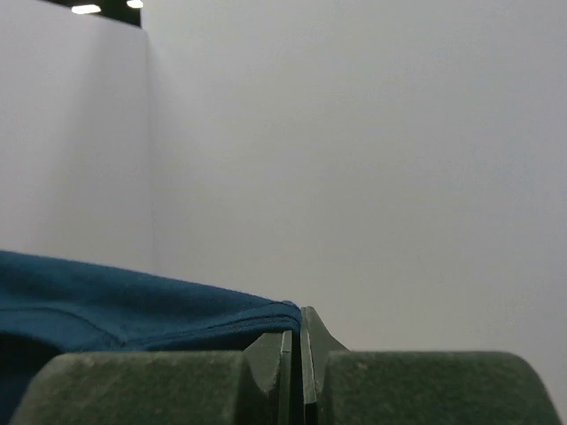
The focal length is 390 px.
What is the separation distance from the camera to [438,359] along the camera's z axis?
0.033 meters

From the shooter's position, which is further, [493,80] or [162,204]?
[162,204]

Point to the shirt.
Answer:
(53,292)

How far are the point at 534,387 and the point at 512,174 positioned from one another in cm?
70.9

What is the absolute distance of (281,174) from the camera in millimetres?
860

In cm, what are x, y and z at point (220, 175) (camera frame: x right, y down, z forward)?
(-15.3, -8.9, 94.8)

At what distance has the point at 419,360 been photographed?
0.107ft

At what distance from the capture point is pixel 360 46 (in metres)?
0.712

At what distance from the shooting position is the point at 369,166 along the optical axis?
75.3 cm

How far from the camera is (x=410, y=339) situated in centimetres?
78.7

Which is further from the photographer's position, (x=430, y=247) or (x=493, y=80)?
(x=430, y=247)

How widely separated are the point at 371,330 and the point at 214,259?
439 millimetres

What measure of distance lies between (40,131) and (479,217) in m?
0.908

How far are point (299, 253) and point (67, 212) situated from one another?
55.4cm

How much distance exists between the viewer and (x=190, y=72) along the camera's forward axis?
3.025ft

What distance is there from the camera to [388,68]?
2.278ft

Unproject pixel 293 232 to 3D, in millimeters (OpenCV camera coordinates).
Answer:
(24, 46, 880)
